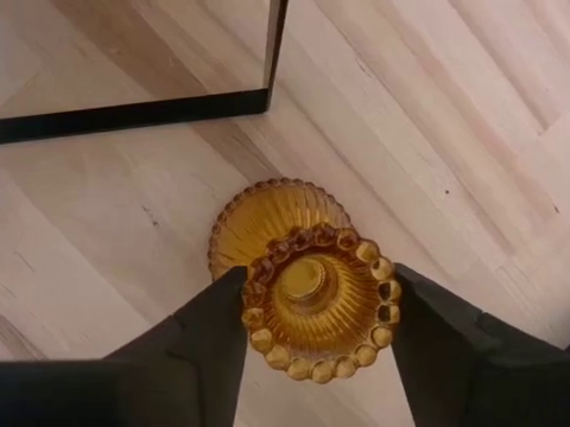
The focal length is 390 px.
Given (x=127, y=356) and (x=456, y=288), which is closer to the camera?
(x=127, y=356)

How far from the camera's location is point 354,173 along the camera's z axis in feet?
0.60

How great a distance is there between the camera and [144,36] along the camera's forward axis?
0.17 metres

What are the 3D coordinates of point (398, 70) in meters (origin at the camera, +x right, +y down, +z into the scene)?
(0.054, -0.068, 0.183)

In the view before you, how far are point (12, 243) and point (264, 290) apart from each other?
141mm

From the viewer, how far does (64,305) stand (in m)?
0.17

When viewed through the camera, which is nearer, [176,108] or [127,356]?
[127,356]

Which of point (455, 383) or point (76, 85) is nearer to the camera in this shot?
point (455, 383)

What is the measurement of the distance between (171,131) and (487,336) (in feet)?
0.49

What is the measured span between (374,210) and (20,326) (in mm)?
172

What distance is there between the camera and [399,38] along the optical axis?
7.18 inches

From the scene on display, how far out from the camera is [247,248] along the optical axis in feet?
0.50

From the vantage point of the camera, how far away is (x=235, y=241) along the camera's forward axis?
0.16 meters

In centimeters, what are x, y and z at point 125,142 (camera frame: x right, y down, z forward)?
(-7.2, -3.2, 17.3)

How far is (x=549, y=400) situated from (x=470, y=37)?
7.21 inches

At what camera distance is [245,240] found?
6.15 inches

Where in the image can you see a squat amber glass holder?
(312, 298)

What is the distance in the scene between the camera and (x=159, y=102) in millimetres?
173
